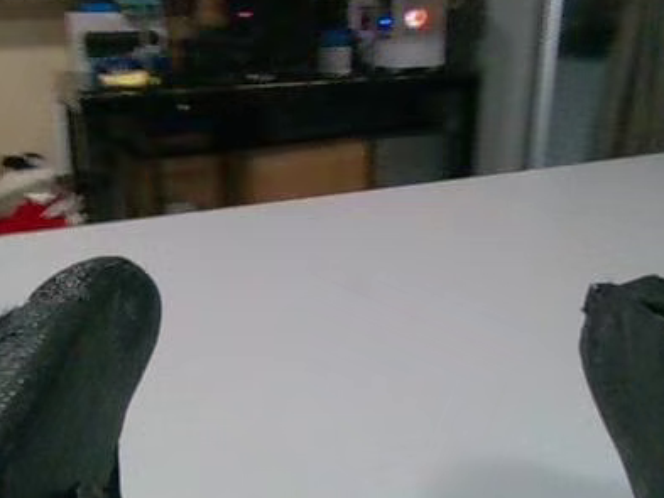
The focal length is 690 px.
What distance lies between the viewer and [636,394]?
8.7 cm

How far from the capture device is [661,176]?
3.012 feet

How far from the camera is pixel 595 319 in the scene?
95mm

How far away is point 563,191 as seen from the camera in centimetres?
86.9

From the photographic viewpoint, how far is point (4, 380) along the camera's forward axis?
0.217ft

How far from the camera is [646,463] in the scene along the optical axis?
3.33 inches

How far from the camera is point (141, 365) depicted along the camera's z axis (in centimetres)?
10.3

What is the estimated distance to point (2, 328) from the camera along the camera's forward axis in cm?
7.4
